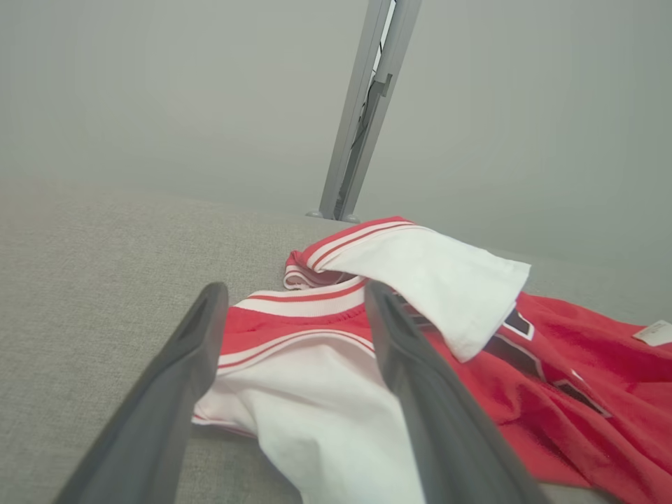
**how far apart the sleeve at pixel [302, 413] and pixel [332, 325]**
5.3 centimeters

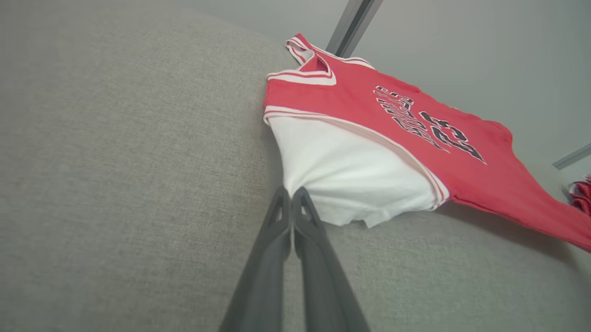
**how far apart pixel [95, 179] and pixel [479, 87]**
87.8 centimeters

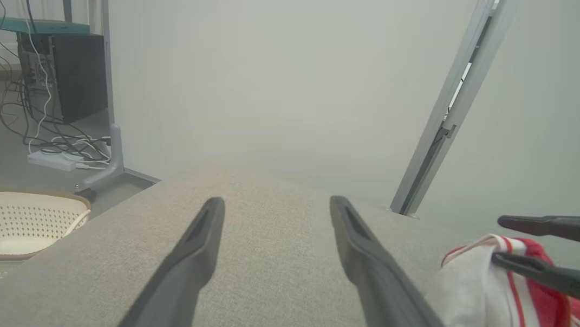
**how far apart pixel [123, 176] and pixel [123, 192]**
8.6 centimeters

